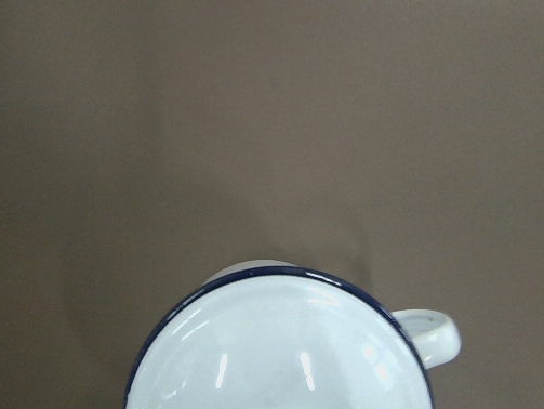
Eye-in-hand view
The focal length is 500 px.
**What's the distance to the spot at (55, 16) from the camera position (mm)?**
272mm

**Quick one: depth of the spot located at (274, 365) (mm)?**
171mm

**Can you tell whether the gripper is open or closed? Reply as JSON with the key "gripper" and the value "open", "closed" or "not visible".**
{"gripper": "not visible"}

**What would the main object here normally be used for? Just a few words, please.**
Holding drinks or food

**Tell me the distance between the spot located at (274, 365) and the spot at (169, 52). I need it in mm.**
185mm

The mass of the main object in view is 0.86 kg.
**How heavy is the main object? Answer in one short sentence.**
The main object has a mass of 0.86 kg.

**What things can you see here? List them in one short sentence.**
There is a shiny white round vessel with a dark blue rim, a white handle beside it and part of something pale behind it, on a plain brown surface.

